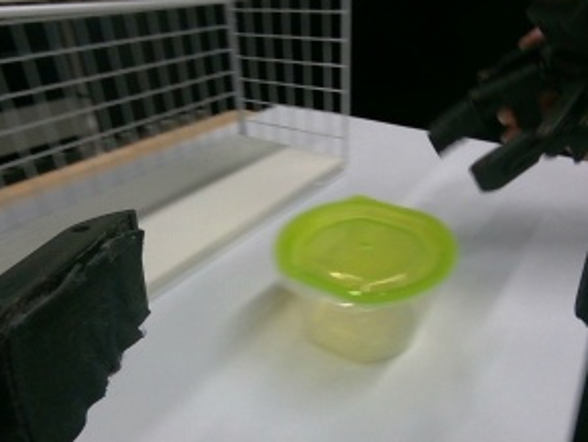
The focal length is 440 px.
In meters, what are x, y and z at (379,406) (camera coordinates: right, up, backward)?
(0.046, -0.099, -0.234)

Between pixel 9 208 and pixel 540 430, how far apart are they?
46.9 cm

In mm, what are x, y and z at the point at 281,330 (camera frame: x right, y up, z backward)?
(-7, -71, -286)

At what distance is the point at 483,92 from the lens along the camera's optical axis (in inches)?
12.24

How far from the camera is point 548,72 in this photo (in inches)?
11.49

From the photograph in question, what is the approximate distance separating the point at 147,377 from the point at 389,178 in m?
0.322

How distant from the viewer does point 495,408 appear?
229 millimetres

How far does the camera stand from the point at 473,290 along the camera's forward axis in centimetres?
31.1

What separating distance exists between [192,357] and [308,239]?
100 millimetres

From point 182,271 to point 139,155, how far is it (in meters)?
0.246

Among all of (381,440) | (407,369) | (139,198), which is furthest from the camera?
(139,198)

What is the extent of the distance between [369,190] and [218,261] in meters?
0.182

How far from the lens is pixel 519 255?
0.345 meters

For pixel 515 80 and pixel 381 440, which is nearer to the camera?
pixel 381 440

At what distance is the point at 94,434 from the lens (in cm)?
22.9

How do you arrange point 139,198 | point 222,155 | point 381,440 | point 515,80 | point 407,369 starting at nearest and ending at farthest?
1. point 381,440
2. point 407,369
3. point 515,80
4. point 139,198
5. point 222,155

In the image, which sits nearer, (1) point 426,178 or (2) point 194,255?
(2) point 194,255

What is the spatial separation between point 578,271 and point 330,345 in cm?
20.3

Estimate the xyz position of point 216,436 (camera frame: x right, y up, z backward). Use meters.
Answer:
(-0.038, -0.108, -0.224)

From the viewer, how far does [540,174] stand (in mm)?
473

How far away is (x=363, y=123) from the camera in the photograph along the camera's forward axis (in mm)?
644

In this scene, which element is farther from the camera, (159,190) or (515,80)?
(159,190)

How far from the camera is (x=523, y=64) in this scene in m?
0.306
